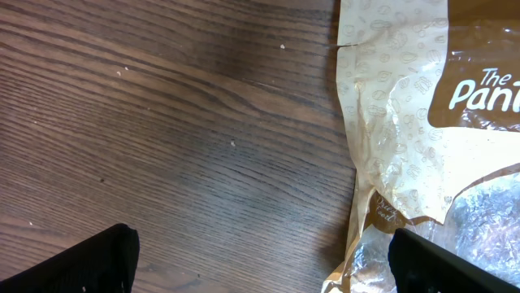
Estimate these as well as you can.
Q: how far left right up down to get on the snack bag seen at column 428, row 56
Use inches. Tell me briefly.
A: Just 2.8 in to the right and 2.3 in up.
